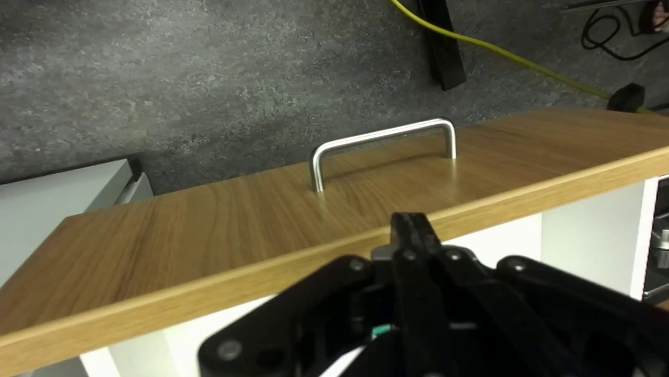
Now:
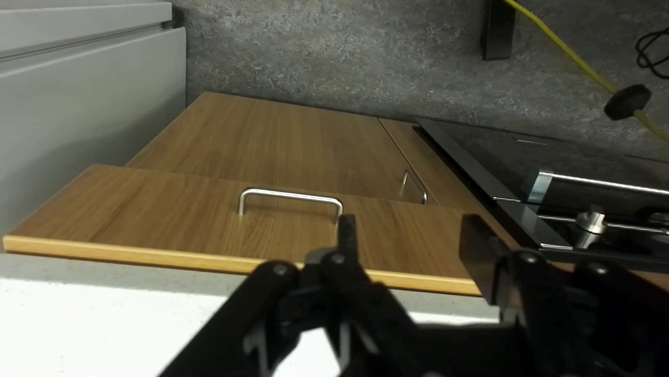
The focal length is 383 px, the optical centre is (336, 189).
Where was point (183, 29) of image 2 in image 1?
[143, 175]
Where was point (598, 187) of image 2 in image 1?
hidden
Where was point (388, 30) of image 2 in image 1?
[345, 96]
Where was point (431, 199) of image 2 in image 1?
hidden
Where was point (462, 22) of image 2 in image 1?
[409, 63]
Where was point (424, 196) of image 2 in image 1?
hidden
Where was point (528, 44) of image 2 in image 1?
[473, 59]
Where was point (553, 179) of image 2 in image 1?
hidden
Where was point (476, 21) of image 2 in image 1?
[422, 58]
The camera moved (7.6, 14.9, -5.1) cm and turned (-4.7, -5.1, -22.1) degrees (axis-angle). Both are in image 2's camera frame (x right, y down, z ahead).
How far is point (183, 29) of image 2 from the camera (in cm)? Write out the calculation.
In image 1: (143, 175)
Lens distortion: small
Corrected for the turn = (143, 175) rotated by (4.7, 5.1, 22.1) degrees = (206, 82)
Shift in y = 82 - 29 = 53 px
Pixels from centre = 82 - 189 = -107 px
Depth = (focal length * move down - pixels from centre * move ahead) / shift = (383 * 14.9 - (-107) * (-5.1)) / 53 = (5706.7 - 545.7) / 53 = 5161 / 53 = 97.4 cm
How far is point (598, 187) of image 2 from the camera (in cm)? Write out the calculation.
In image 1: hidden, so can't triangulate
Depth: about 63.3 cm
